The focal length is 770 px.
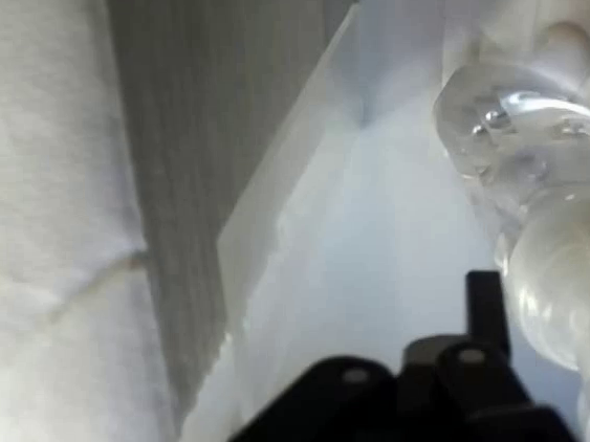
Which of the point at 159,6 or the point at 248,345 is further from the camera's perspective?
the point at 248,345

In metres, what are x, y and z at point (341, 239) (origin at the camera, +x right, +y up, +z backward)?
(0.020, -0.008, -0.330)

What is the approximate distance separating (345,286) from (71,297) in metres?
0.22

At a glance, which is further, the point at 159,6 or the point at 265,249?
the point at 265,249

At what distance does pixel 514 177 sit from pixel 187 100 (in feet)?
0.37

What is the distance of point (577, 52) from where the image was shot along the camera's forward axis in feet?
0.87

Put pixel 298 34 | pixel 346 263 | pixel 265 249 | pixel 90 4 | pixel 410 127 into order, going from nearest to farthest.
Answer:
1. pixel 90 4
2. pixel 265 249
3. pixel 298 34
4. pixel 410 127
5. pixel 346 263

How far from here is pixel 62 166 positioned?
4.80 inches

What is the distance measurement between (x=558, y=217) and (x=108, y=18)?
0.12 meters

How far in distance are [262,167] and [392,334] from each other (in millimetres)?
183

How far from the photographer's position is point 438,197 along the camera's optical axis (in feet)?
1.02

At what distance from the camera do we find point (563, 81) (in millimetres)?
268

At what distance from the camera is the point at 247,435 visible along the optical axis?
10.7 centimetres

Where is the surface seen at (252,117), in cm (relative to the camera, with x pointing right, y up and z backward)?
(-0.9, 2.3, -17.8)

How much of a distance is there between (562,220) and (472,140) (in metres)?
0.07

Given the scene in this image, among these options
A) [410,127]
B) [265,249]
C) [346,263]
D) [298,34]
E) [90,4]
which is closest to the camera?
[90,4]

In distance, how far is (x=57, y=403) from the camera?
0.466 feet

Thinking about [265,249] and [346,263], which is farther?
[346,263]

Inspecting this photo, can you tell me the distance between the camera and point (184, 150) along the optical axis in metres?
0.14

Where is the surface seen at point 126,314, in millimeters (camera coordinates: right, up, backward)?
(-27, -15, -133)

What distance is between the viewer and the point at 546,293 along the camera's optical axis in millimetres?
174

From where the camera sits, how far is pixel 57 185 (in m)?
0.12
